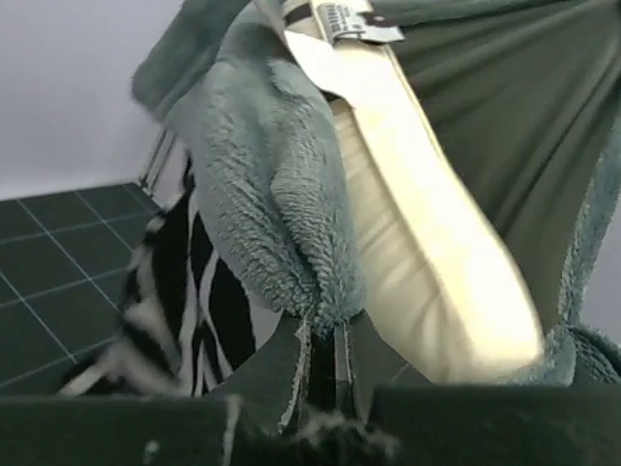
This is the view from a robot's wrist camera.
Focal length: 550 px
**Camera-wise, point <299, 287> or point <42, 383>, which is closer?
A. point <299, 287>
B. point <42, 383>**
A

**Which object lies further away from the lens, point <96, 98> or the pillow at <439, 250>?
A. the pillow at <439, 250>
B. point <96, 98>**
B

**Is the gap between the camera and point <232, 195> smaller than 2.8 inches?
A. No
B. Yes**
A

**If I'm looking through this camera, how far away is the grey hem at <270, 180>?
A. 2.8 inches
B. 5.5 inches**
B

